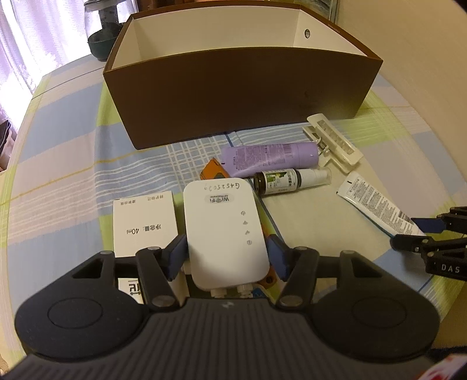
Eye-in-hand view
1. In the image, which direction should the white adapter at pixel (x=224, y=234) be nudged to increase its distance from the tube at pixel (x=355, y=190), right or left?
left
2. If you cut out the tube at pixel (x=355, y=190) and the white adapter at pixel (x=224, y=234) and pasted them in a row reversing their left-to-right order, which would be leftmost, the tube at pixel (x=355, y=190) or the white adapter at pixel (x=224, y=234)?
the tube
